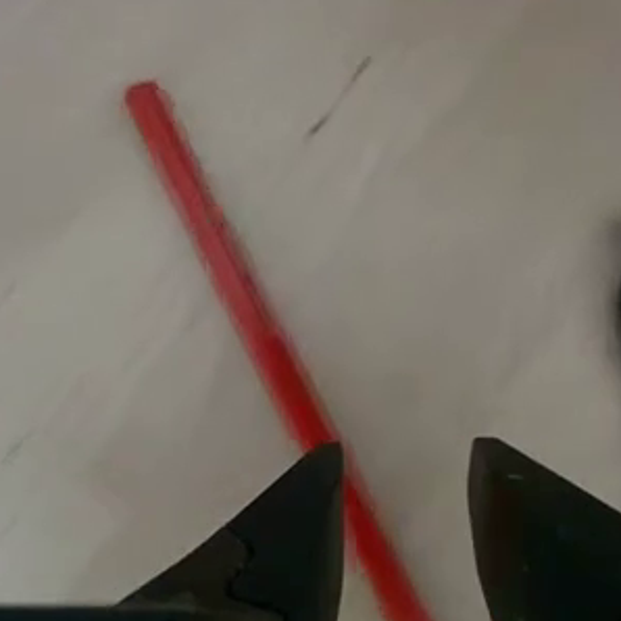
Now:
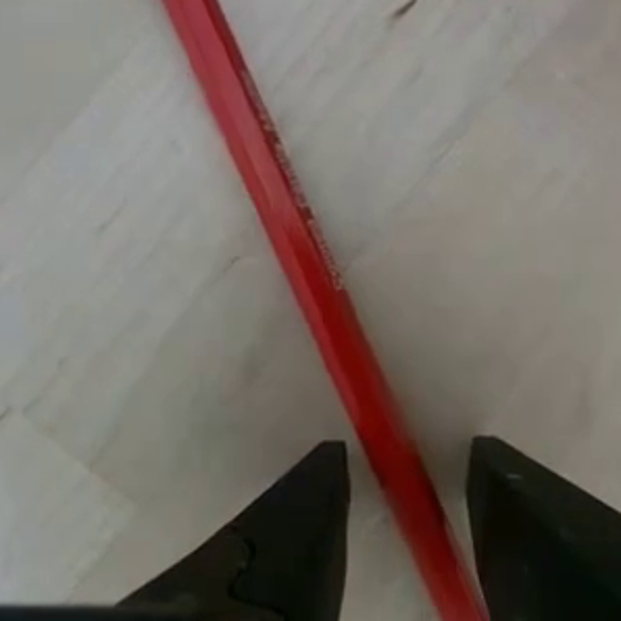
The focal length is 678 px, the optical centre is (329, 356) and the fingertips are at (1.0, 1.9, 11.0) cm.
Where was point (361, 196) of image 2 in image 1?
[287, 267]
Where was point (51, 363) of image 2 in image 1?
[53, 404]
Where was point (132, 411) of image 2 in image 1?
[118, 437]
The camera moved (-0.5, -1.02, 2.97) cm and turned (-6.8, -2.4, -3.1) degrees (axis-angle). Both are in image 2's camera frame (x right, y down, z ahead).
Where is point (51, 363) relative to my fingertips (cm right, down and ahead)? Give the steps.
In image 1: (53, 404)
Lens distortion: small
Corrected for the turn = (53, 404) rotated by (6.8, 2.4, 3.1) degrees = (86, 309)
Disparity in y = 309 - 363 = -54 px
Pixels from centre = 309 - 356 = -47 px
Depth = (focal length * move down - pixels from centre * move ahead) / disparity = (678 * (-1.02) - (-47) * 2.97) / (-54) = (-691.56 - (-139.59)) / (-54) = -551.97 / (-54) = 10.2 cm
Right of the camera = (x - centre x) * depth / focal length = (51 - 329) * 10.2 / 678 = -4.2 cm
Down from the camera = (y - centre y) * depth / focal length = (363 - 356) * 10.2 / 678 = 0.1 cm
Offset = (right, down, depth) - fingertips = (-4.2, 0.1, 10.2) - (1.0, 1.9, 11.0) = (-5.2, -1.8, -0.8) cm
Between the fingers? no
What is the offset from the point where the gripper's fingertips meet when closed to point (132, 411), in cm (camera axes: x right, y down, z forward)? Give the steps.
In image 1: (118, 437)
Lens distortion: small
Corrected for the turn = (118, 437) rotated by (6.8, 2.4, 3.1) degrees = (148, 345)
Disparity in y = 345 - 411 = -66 px
Pixels from centre = 345 - 356 = -11 px
Depth = (focal length * move down - pixels from centre * move ahead) / disparity = (678 * (-1.02) - (-11) * 2.97) / (-66) = (-691.56 - (-32.67)) / (-66) = -658.89 / (-66) = 10.0 cm
Right of the camera = (x - centre x) * depth / focal length = (132 - 329) * 10.0 / 678 = -2.9 cm
Down from the camera = (y - centre y) * depth / focal length = (411 - 356) * 10.0 / 678 = 0.8 cm
Offset = (right, down, depth) - fingertips = (-2.9, 0.8, 10.0) - (1.0, 1.9, 11.0) = (-3.9, -1.1, -1.0) cm
Between the fingers? maybe
